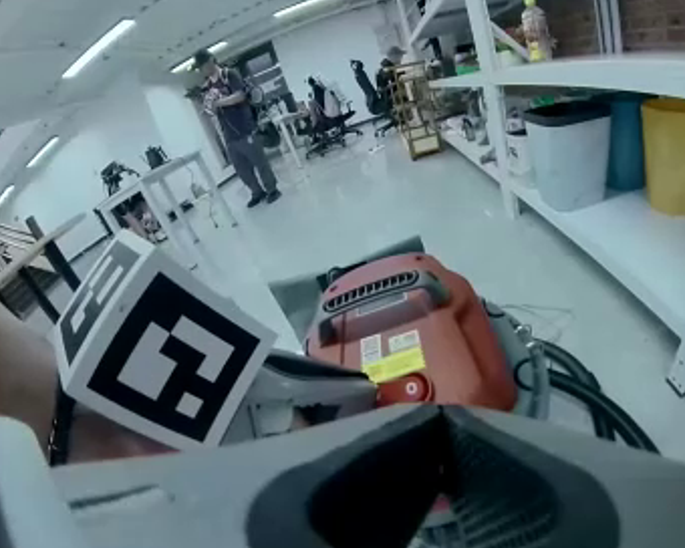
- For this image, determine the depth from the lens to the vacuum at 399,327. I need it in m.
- approximately 0.303 m
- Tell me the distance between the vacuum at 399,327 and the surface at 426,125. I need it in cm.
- approximately 288.2 cm
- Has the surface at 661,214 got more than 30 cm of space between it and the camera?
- yep
